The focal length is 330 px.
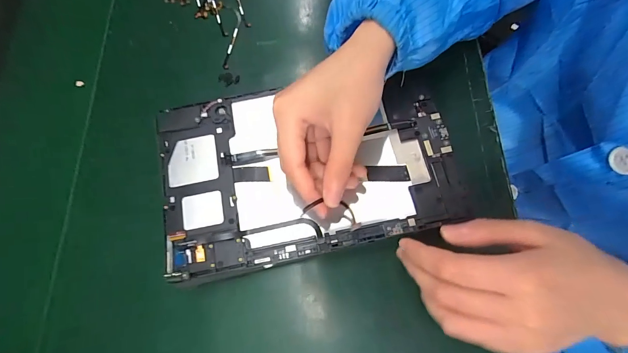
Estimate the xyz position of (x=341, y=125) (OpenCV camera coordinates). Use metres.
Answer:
(0.018, -0.034, 0.217)

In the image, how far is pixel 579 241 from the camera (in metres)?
0.206

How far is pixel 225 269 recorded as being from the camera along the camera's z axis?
0.251 m

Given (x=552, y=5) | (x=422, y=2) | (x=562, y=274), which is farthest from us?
(x=552, y=5)

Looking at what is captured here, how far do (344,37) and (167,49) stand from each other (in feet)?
0.690

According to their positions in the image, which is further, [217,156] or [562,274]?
[217,156]

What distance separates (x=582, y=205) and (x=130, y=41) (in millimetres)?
467

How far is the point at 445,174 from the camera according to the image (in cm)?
26.6

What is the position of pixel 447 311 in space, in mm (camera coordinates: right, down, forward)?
(84, 85, 204)

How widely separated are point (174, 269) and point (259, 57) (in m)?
0.224

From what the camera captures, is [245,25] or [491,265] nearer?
[491,265]

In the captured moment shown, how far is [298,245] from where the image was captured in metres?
0.254

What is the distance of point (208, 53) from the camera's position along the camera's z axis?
13.70 inches

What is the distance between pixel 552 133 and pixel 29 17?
572mm

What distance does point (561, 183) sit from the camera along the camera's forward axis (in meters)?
0.294

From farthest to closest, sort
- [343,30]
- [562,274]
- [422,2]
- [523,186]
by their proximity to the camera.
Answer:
1. [523,186]
2. [343,30]
3. [422,2]
4. [562,274]

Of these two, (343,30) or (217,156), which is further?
(217,156)

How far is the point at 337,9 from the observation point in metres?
0.258

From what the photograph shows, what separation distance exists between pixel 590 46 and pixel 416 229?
0.206 meters

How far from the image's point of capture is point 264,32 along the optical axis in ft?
1.154

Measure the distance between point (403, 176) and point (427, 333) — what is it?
12.5 cm

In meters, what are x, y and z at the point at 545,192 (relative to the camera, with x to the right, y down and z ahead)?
(0.221, 0.015, 0.312)

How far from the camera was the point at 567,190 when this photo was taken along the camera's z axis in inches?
11.30
